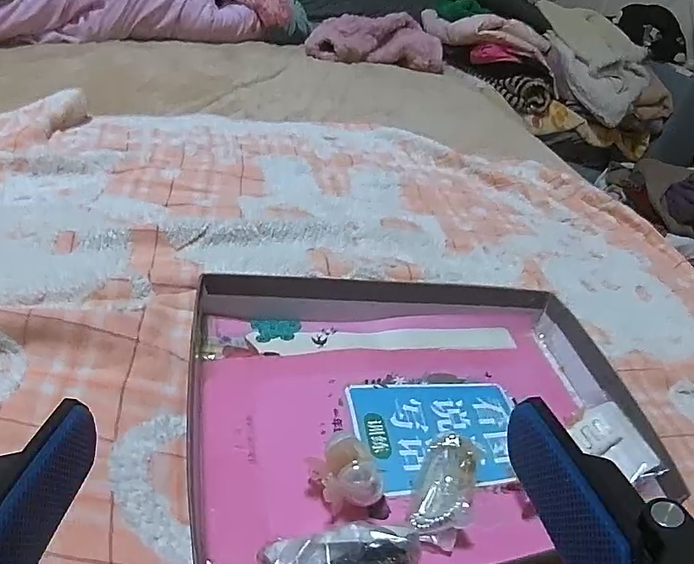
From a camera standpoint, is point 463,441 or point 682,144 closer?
point 463,441

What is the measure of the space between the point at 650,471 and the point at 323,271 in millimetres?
313

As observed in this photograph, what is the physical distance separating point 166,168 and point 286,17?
1.04 metres

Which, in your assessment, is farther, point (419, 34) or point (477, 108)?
point (419, 34)

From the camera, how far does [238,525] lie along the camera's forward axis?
0.24 metres

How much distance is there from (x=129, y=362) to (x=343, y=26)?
54.21 inches

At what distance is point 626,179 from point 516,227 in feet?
3.95

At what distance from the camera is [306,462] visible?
0.28 m

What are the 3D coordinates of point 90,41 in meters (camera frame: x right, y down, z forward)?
(-0.688, -0.658, 1.149)

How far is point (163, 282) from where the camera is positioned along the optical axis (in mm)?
381

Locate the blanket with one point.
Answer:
(52, 270)

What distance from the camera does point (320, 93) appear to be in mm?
999

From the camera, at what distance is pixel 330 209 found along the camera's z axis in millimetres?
556

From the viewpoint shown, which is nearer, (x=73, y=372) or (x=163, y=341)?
(x=73, y=372)

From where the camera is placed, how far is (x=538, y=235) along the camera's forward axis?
2.053 feet

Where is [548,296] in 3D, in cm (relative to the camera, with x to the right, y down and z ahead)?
(18.1, 1.4, 43.2)

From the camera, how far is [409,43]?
138.5 centimetres

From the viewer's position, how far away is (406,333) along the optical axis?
1.301 ft
